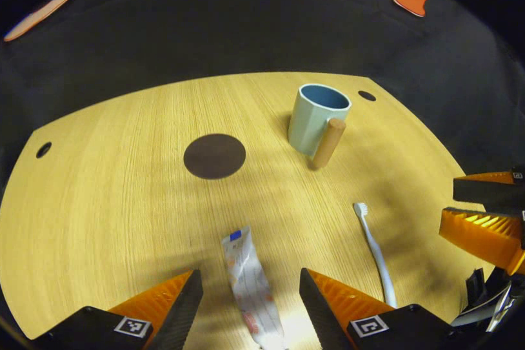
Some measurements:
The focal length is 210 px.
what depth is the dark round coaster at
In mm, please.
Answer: The camera is 282 mm from the dark round coaster.
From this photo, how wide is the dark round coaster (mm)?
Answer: Around 89 mm, I'd say.
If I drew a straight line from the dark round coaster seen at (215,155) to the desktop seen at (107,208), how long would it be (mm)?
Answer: I'd say 174 mm.
